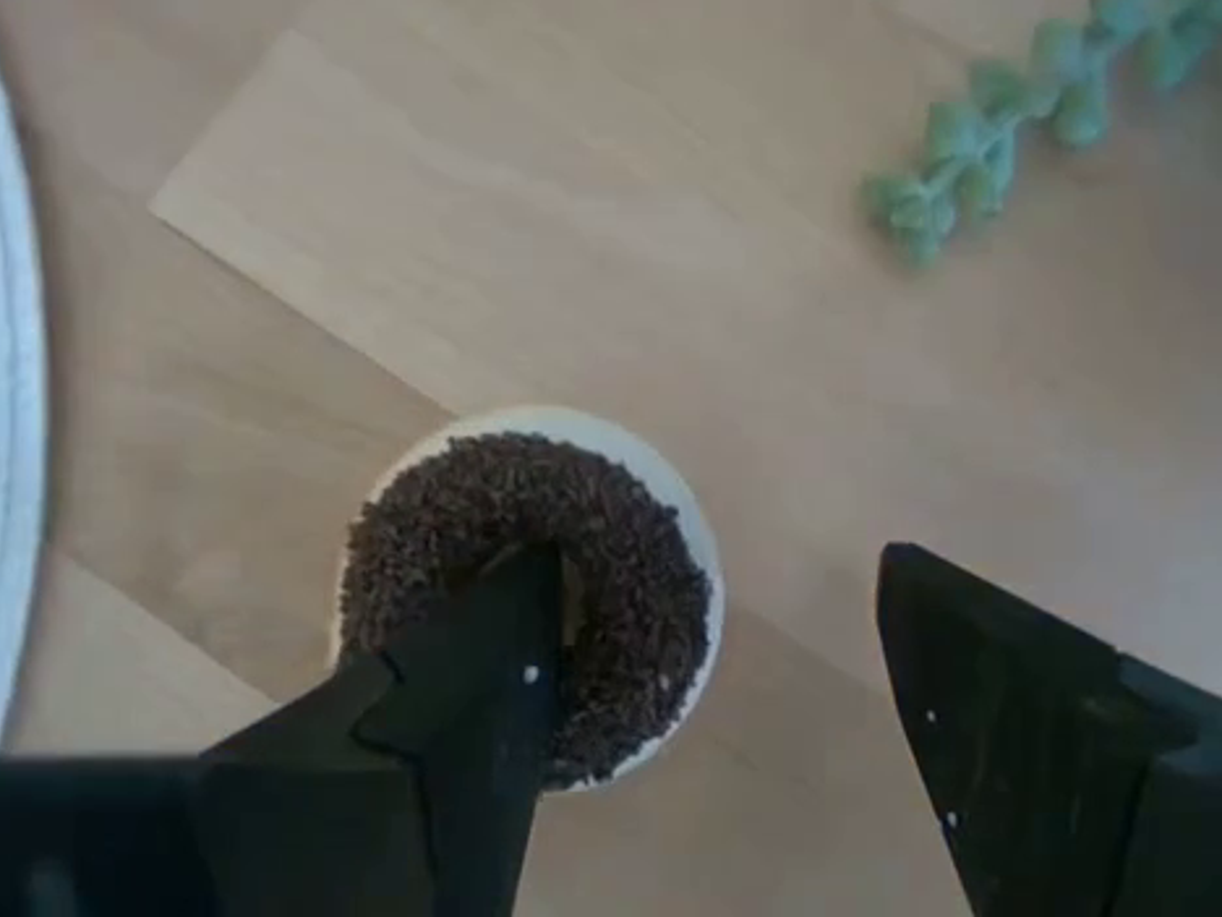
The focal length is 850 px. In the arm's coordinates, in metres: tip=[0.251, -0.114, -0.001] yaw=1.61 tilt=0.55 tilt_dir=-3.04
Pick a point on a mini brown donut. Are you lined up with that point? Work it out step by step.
Mini brown donut: at (648, 591)
Spot straight below the gripper: (731, 587)
Error right in the image ≈ -0.011 m
Error up in the image ≈ -0.002 m
Image right, in the arm's axes = (cos(yaw), sin(yaw)) = (cos(1.61), sin(1.61)) = (-0.039, 0.999)
Image up, in the arm's axes = (-sin(yaw), cos(yaw)) = (-0.999, -0.039)
Move = error right × image right + error up × image up = -0.011 × (-0.039, 0.999) + (-0.002) × (-0.999, -0.039) = (0.002, -0.011) m
New position = tip + move = (0.251, -0.114) + (0.002, -0.011) = (0.253, -0.125) m
Distance to move = √(0.002² + (-0.011)²) = 0.011 m
Lined up (within 0.02 m)? 0.011 < 0.02, so yes
